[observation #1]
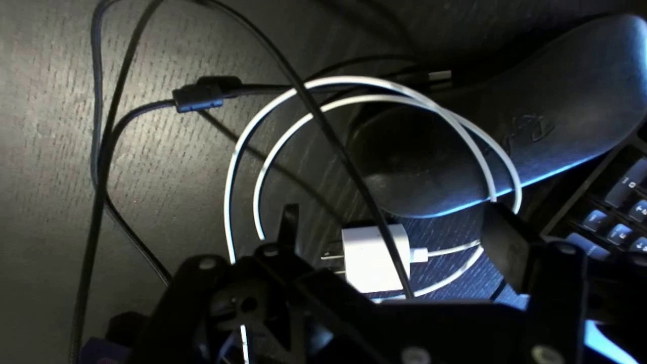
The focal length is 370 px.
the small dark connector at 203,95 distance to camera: 20 centimetres
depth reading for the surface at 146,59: 22 centimetres
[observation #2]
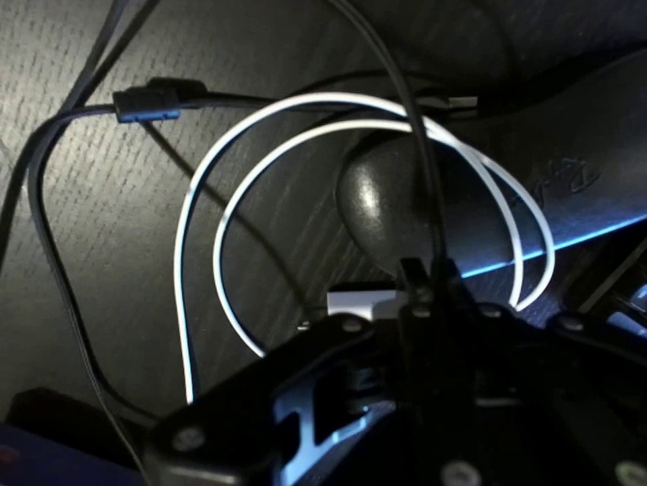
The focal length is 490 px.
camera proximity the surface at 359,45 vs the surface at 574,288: the surface at 359,45
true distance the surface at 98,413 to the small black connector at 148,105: 19 centimetres
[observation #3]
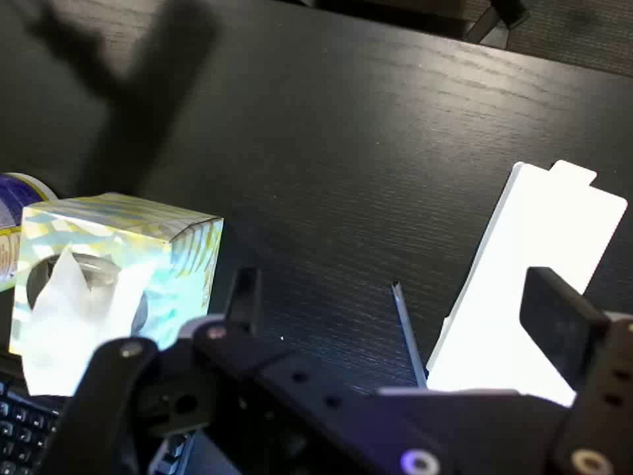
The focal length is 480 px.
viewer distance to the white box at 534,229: 44 centimetres
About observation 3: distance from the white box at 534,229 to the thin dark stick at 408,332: 15 centimetres
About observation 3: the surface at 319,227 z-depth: 45 centimetres
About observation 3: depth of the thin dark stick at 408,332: 46 centimetres
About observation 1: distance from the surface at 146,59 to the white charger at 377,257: 18 centimetres
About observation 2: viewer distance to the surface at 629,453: 7 centimetres
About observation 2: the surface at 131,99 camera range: 21 centimetres
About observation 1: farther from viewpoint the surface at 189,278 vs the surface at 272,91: the surface at 272,91
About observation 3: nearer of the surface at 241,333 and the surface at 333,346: the surface at 241,333
